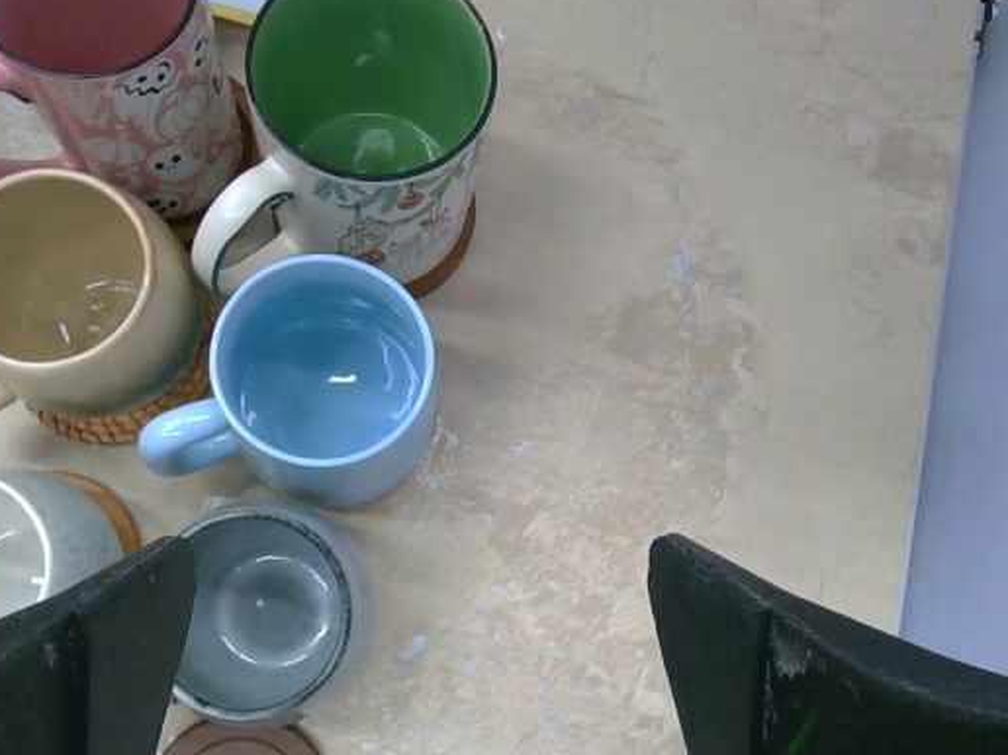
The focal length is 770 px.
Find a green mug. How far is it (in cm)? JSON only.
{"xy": [370, 81], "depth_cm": 37.5}
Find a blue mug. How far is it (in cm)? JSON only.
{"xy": [323, 345], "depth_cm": 39.3}
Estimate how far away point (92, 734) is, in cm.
10.4
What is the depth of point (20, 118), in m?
0.415
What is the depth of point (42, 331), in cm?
35.9
